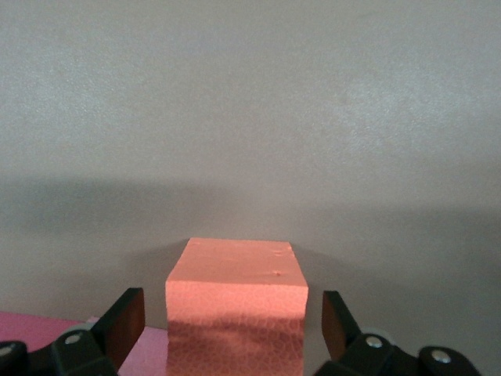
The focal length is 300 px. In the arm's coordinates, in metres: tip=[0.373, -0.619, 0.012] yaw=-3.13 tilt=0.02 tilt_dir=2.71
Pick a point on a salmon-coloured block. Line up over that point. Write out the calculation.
Salmon-coloured block: at (237, 293)
Where the gripper would land: (233, 306)
Offset right in the picture ≈ 0.004 m
Offset up in the picture ≈ 0.024 m
Picture right, in the arm's axes = (cos(yaw), sin(yaw)) = (cos(-3.13), sin(-3.13)) = (-1.000, -0.012)
Picture up, in the arm's axes = (-sin(yaw), cos(yaw)) = (0.012, -1.000)
Move = offset right × picture right + offset up × picture up = 0.004 × (-1.000, -0.012) + 0.024 × (0.012, -1.000) = (-0.004, -0.024) m
Target = tip + move = (0.373, -0.619) + (-0.004, -0.024) = (0.369, -0.643) m
Distance to move = √((-0.004)² + (-0.024)²) = 0.024 m
Lined up before the move (within 0.02 m)? 0.024 ≥ 0.02, so no
